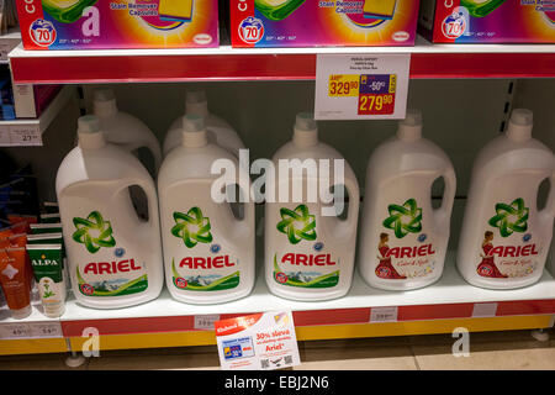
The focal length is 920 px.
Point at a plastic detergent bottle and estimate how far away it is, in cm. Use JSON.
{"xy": [107, 224], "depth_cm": 159.7}
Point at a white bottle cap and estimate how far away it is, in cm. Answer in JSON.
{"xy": [305, 130], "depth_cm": 156.7}
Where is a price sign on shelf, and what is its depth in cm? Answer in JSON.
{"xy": [361, 87], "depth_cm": 144.3}
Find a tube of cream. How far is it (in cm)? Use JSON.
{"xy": [48, 277], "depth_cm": 161.6}
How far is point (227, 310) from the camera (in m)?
1.678
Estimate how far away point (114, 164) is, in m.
1.554
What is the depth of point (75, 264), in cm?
163.6
